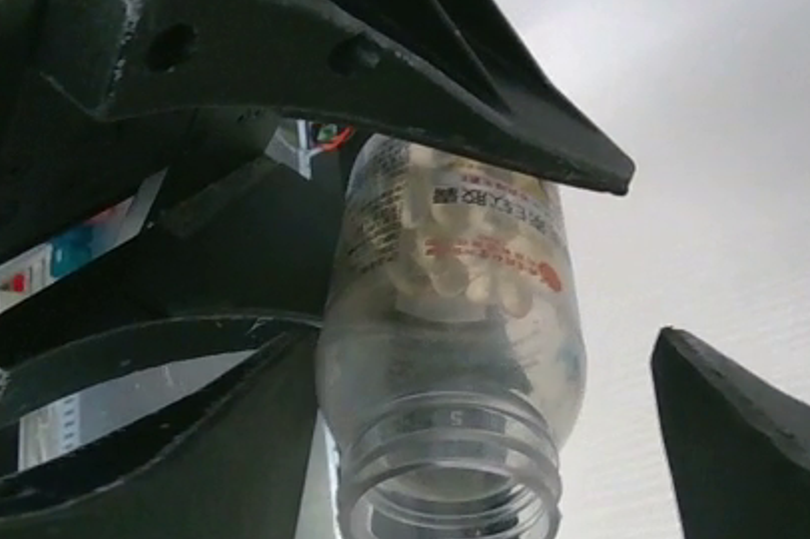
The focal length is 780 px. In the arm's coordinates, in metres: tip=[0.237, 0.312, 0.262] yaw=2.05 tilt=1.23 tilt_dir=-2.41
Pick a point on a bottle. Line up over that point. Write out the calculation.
Bottle: at (451, 356)
Going straight down, the gripper lands at: (487, 344)
Gap right in the picture ≈ 0.008 m, ignoring height (the point only appears left of the landing spot because of the viewpoint)
Gap up in the picture ≈ -0.005 m
Picture right, in the arm's axes = (cos(yaw), sin(yaw)) = (cos(2.05), sin(2.05)) = (-0.461, 0.887)
Picture up, in the arm's axes = (-sin(yaw), cos(yaw)) = (-0.887, -0.461)
Move = gap right × picture right + gap up × picture up = 0.008 × (-0.461, 0.887) + (-0.005) × (-0.887, -0.461) = (0.001, 0.009) m
New position = tip + move = (0.237, 0.312) + (0.001, 0.009) = (0.238, 0.321) m
Length of the move = √(0.001² + 0.009²) = 0.009 m
Lined up before moving (within 0.02 m)? 0.009 < 0.02, so yes
